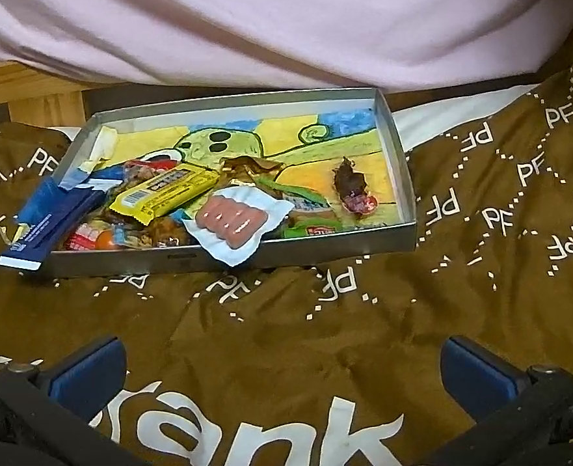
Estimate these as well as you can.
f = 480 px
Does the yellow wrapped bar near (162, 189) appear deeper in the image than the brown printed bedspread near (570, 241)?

yep

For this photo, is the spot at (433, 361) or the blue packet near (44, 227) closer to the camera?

spot at (433, 361)

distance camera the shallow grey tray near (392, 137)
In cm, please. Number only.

46.5

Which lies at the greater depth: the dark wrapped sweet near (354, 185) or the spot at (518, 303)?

dark wrapped sweet near (354, 185)

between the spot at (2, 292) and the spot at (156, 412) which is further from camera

spot at (2, 292)

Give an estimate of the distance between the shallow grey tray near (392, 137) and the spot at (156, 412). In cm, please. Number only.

33.9

